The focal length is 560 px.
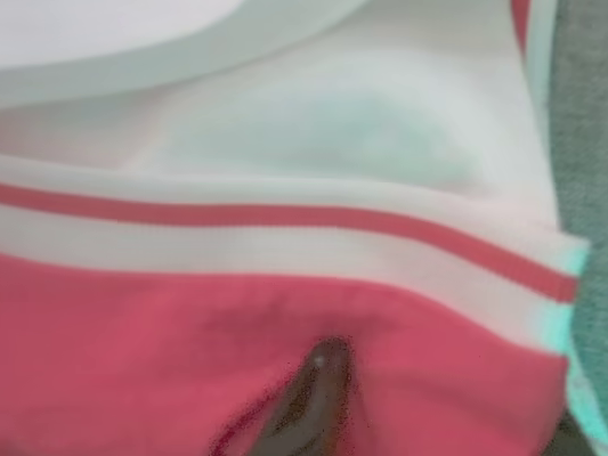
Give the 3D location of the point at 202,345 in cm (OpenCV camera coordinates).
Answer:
(-1.8, 2.1, 10.2)

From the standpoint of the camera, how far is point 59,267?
114 mm

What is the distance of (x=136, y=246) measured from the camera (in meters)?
0.108

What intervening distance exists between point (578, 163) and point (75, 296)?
9.4 cm

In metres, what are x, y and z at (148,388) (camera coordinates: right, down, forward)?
(-0.028, 0.029, 0.105)

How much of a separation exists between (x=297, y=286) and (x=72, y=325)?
0.144ft

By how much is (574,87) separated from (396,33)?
0.106 ft

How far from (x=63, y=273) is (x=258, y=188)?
0.138ft

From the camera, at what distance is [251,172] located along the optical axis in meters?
0.101

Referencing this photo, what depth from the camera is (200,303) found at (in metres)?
0.102

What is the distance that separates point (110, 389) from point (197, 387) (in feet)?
0.054

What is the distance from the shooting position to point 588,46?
96 mm

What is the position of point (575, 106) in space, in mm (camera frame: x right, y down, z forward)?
(47, -22, 95)

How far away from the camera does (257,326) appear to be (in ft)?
0.323

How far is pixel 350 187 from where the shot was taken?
0.096 m

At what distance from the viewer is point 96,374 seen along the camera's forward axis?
0.108 m

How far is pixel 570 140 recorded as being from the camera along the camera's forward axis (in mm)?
95
